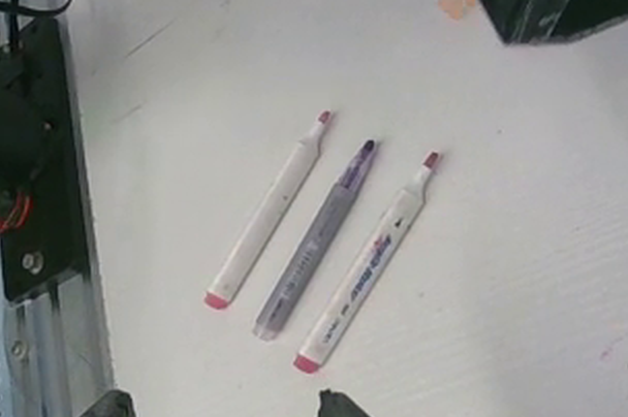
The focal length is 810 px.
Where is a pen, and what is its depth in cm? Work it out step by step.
Position in the image: (339, 203)
Edge pixels: (262, 336), (373, 143)
Size in the image = √((373 - 262)² + (336 - 143)²) = 223 px
True size ≈ 10.3 cm
Depth = focal length × true size / size in the image = 810 × 10.3 / 223 = 37.4 cm
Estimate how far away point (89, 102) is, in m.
0.511
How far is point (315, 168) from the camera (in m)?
0.393
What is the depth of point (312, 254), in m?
0.374
